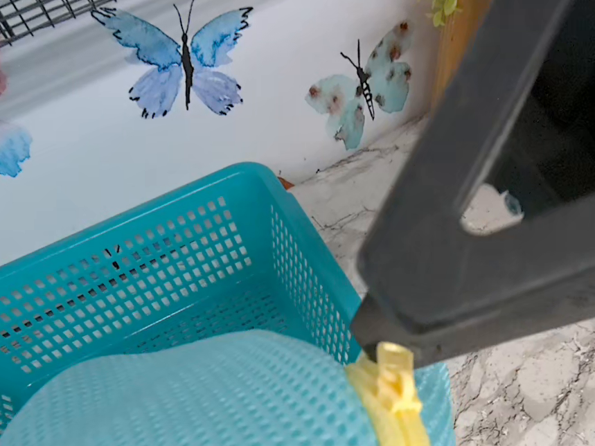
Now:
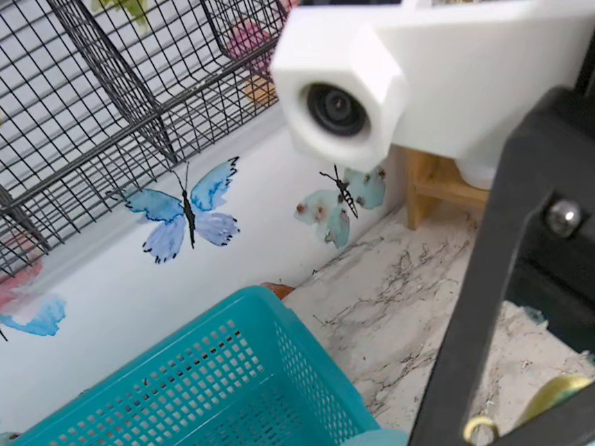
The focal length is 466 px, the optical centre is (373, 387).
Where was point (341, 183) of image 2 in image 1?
[362, 72]
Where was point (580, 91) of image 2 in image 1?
moved
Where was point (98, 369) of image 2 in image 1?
[63, 230]
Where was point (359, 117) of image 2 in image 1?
moved
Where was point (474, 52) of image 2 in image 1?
out of view
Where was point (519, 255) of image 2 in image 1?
moved
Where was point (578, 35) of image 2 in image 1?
out of view
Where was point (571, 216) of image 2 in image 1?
moved
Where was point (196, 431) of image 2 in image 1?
[169, 318]
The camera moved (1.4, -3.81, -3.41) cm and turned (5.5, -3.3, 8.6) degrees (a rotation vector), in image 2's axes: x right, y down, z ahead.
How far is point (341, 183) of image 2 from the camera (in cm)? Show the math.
Match in image 1: (362, 72)
Lens distortion: small, but non-square pixels can throw off triangulation
Estimated depth ≈ 62.1 cm
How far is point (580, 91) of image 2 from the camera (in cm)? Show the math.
Match in image 1: it moved, so can't triangulate
Estimated depth ≈ 10.5 cm
